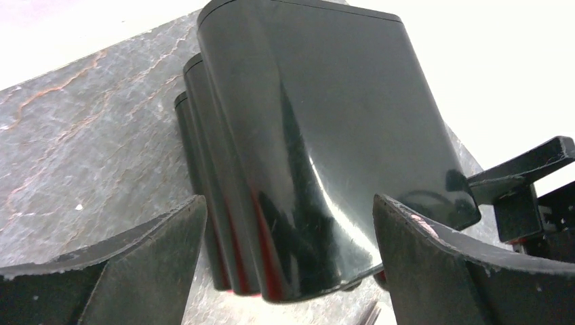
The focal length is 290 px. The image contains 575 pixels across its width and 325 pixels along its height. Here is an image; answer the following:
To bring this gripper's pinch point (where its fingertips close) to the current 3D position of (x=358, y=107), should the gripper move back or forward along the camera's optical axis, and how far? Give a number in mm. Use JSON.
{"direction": "forward", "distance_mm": 46}

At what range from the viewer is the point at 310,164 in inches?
6.51

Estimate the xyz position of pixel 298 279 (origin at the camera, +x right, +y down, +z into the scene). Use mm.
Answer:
(3, 60, 152)

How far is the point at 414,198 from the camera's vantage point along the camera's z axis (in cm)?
19.6

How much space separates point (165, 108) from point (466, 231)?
0.51 meters

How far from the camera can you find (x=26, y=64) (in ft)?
0.90

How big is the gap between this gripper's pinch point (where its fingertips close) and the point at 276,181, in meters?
0.02

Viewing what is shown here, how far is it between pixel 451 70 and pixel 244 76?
20.17 inches

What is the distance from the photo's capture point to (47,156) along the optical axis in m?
0.26

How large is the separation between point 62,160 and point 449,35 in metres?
0.59

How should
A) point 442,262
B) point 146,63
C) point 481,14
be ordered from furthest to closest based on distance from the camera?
1. point 481,14
2. point 146,63
3. point 442,262

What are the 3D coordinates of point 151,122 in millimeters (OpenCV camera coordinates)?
(-150, -43, 312)

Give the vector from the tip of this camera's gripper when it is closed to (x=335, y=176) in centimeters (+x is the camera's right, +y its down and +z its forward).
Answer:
(2.7, -1.1, 2.1)

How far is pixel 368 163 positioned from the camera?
18.5cm

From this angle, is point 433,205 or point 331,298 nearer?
point 433,205

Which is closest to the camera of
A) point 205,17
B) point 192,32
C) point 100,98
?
point 205,17

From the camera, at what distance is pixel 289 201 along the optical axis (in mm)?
160

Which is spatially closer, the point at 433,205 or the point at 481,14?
the point at 433,205

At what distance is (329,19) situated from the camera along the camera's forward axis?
0.680 ft

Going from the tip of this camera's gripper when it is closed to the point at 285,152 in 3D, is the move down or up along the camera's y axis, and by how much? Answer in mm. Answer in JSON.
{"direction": "up", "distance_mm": 25}

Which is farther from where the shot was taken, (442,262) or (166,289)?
(166,289)

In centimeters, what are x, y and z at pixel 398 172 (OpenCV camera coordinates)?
(7.1, 0.6, 19.6)

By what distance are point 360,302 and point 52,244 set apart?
0.33 m

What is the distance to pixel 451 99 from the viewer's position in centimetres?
58.0

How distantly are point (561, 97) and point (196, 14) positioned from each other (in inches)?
22.90

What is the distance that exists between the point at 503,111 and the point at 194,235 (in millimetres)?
611

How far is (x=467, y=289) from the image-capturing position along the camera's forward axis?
0.07 metres
